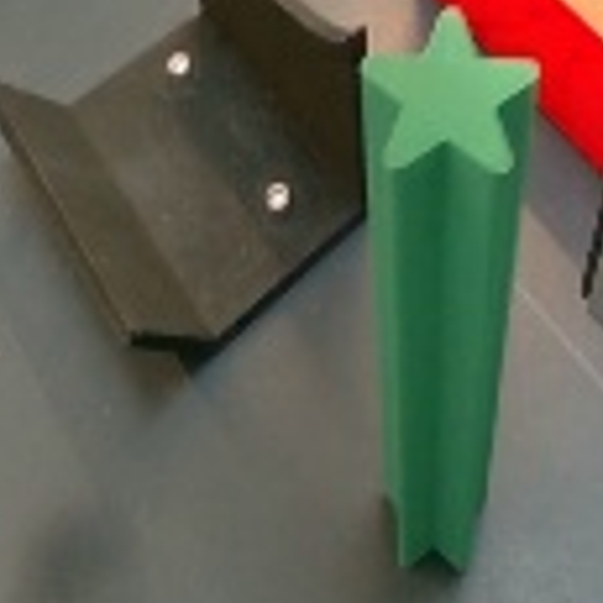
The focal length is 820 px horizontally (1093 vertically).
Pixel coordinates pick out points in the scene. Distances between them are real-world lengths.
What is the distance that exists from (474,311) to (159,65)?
23.7 centimetres

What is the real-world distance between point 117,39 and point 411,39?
0.138 m

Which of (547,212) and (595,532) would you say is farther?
(547,212)

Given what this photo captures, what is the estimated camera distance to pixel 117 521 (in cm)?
28.9

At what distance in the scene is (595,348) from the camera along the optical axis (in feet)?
0.964

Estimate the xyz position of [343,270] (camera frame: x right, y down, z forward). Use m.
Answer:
(0.017, -0.010, 0.321)

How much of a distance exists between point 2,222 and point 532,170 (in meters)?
0.220

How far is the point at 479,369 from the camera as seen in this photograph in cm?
18.8

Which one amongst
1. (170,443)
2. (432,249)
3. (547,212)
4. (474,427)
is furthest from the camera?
(547,212)

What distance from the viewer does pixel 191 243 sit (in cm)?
32.7

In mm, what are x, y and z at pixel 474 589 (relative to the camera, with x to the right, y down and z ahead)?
(56, 70, 264)

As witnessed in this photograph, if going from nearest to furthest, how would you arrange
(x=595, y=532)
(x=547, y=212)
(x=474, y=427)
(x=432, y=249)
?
1. (x=432, y=249)
2. (x=474, y=427)
3. (x=595, y=532)
4. (x=547, y=212)

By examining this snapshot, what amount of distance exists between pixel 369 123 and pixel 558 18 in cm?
18.0

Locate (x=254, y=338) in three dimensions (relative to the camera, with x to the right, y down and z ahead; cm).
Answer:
(-1.7, 1.0, 31.3)

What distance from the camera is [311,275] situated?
0.322 m

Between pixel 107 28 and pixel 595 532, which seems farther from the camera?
pixel 107 28

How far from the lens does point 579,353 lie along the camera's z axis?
29.4cm

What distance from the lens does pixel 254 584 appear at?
0.898 feet

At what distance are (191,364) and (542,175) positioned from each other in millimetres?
152

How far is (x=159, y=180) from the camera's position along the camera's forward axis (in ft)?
1.125

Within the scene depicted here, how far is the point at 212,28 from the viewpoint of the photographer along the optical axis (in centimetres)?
37.7

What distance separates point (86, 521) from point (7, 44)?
0.636 feet

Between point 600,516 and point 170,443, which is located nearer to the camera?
point 600,516
